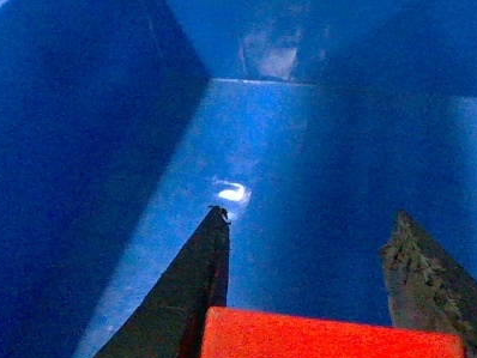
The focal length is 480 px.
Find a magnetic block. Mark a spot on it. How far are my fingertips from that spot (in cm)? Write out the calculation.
Where the fingertips would meet: at (307, 227), depth ≈ 10.1 cm
Magnetic block: at (331, 355), depth ≈ 6.6 cm
Forward = object depth − fingertip depth = 6.6 − 10.1 = -3.5 cm
Right of the fingertips ≈ 0.0 cm
Down from the fingertips ≈ 1.0 cm
Straight-line distance = √(forward² + right² + down²) = √((-3.5)² + 0.0² + 1.0²) = 3.6 cm
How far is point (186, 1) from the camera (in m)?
0.419
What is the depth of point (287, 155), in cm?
39.5
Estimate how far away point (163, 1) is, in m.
0.425
